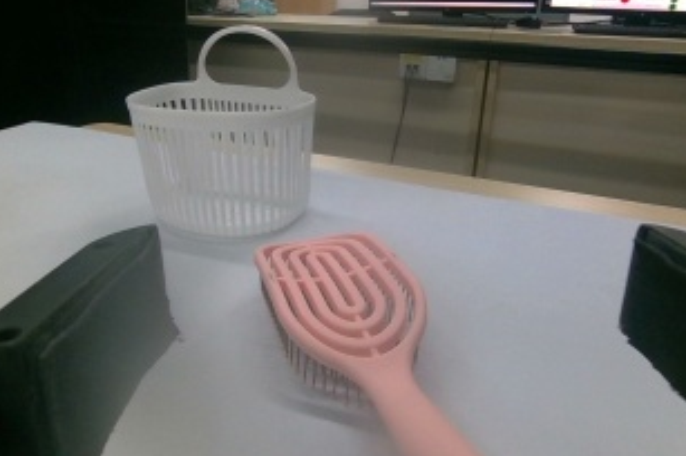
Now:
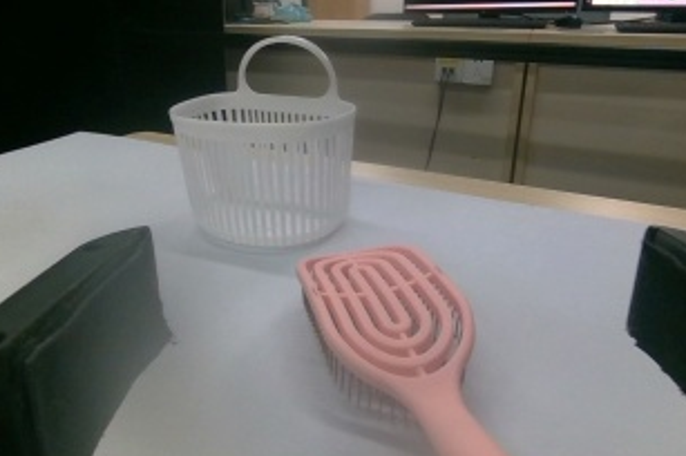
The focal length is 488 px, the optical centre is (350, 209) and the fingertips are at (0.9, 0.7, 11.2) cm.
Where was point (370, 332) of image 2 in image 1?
[326, 315]
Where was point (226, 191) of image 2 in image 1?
[186, 180]
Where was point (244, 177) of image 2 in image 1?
[204, 167]
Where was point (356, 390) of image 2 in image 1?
[311, 371]
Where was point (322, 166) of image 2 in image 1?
[283, 156]
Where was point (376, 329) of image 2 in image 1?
[331, 312]
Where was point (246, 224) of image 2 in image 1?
[206, 214]
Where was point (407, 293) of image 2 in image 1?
[363, 278]
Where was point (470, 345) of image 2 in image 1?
[422, 326]
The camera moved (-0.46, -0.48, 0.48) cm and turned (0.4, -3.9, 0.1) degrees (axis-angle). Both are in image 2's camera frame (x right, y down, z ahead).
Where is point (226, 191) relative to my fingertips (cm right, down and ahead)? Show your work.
Match in image 1: (186, 180)
Lens distortion: small
With the camera's turn undone = (186, 180) rotated by (-0.4, 3.9, -0.1) degrees = (222, 184)
Disparity in y = 184 - 191 = -7 px, too small to triangulate
Estimated depth ≈ 34.1 cm
Right of the camera = (x - centre x) × depth / focal length = (226 - 350) × 34.1 / 488 = -8.7 cm
Down from the camera = (y - centre y) × depth / focal length = (191 - 209) × 34.1 / 488 = -1.3 cm
Offset = (right, down, depth) - fingertips = (-8.7, -1.3, 34.1) - (0.9, 0.7, 11.2) = (-9.6, -2.0, 22.9) cm
Would the fingertips close on that exact spot? no
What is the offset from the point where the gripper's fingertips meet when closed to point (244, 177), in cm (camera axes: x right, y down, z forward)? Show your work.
Match in image 1: (204, 167)
Lens distortion: small
With the camera's turn undone = (204, 167) rotated by (-0.4, 3.9, -0.1) degrees = (240, 171)
Disparity in y = 171 - 177 = -6 px, too small to triangulate
Estimated depth ≈ 33.1 cm
Right of the camera = (x - centre x) × depth / focal length = (244 - 350) × 33.1 / 488 = -7.2 cm
Down from the camera = (y - centre y) × depth / focal length = (177 - 209) × 33.1 / 488 = -2.2 cm
Offset = (right, down, depth) - fingertips = (-7.2, -2.2, 33.1) - (0.9, 0.7, 11.2) = (-8.1, -2.9, 21.9) cm
Would the fingertips close on that exact spot? no
